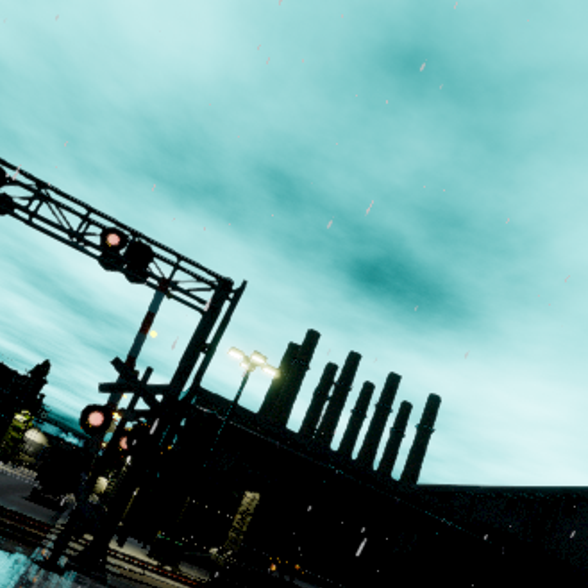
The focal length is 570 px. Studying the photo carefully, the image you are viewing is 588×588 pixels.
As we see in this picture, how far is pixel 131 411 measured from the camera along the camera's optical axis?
13.8m

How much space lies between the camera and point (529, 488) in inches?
1862

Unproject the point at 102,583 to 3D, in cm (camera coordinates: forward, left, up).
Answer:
(1322, 467, -714)

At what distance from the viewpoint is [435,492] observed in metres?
60.4

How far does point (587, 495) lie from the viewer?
4165 centimetres

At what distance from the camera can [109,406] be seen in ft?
45.0

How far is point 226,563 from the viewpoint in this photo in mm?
20251

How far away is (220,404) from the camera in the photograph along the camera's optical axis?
39016 mm

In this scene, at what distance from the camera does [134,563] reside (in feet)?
63.8

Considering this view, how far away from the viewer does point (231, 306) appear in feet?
55.5
